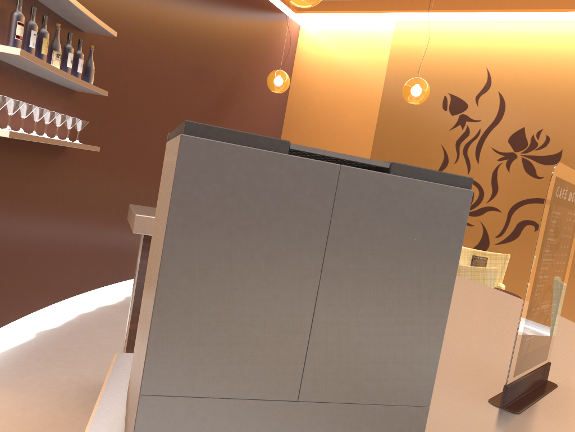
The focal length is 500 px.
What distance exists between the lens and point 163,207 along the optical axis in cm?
46

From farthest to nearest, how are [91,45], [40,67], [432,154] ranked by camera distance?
[432,154]
[91,45]
[40,67]

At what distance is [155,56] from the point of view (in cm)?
491

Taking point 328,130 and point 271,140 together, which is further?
point 328,130

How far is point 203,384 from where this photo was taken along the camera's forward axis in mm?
412

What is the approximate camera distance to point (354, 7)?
22.5 ft

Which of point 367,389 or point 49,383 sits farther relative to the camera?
point 49,383

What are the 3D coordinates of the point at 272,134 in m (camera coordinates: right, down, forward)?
(-0.23, -1.25, 7.62)

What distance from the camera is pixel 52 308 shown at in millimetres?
4205

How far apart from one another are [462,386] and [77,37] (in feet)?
12.2

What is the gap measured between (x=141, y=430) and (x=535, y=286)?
27.3 inches

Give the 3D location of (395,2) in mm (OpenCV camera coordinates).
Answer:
(1427, -2814, 6575)

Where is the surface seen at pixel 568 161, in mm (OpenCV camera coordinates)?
(3372, -650, 5974)

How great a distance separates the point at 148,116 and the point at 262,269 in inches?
192

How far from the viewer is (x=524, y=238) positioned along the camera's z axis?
6.18m

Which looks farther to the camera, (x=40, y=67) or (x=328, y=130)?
(x=328, y=130)

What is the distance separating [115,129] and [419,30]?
4489mm

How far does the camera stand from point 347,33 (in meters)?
7.36

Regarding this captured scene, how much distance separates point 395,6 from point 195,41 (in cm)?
278

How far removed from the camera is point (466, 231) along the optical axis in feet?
21.3

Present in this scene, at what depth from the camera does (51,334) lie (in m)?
3.66

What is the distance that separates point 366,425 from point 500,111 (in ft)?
21.7

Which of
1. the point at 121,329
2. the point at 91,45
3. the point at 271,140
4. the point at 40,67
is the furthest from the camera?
the point at 121,329
